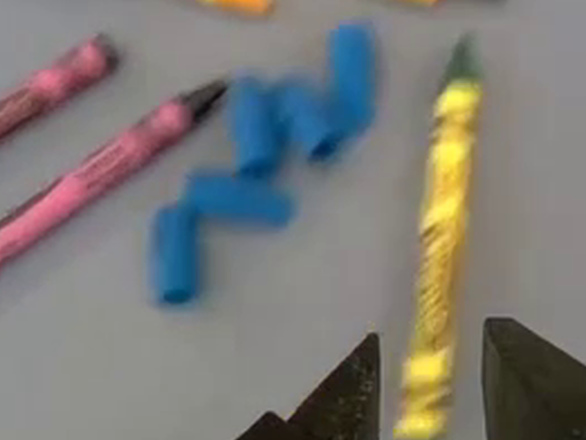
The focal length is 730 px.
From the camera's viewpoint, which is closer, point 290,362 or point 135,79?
point 290,362

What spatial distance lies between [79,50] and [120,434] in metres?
0.092

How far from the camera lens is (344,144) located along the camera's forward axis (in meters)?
0.172

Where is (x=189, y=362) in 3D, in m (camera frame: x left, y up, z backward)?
(0.023, -0.032, -0.167)

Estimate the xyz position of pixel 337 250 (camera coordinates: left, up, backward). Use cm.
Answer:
(-1.1, -0.7, -16.7)

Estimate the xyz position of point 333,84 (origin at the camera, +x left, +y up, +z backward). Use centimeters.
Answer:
(-1.0, 3.1, -16.9)

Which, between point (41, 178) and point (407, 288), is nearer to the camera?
point (407, 288)

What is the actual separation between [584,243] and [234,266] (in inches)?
3.14

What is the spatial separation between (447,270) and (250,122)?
56mm

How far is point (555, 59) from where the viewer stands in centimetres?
16.8

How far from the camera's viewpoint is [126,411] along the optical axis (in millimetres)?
167

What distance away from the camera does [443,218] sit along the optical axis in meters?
0.159

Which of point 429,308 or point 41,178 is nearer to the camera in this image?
point 429,308

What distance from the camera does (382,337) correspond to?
0.161 meters

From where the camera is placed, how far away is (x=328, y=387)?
0.267 feet

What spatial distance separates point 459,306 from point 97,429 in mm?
86

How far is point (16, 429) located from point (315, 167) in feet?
0.301

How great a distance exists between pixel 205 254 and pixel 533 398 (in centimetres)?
10.6

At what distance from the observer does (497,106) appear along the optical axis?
6.61 inches

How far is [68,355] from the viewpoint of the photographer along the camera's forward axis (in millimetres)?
172

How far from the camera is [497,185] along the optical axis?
16.4 cm
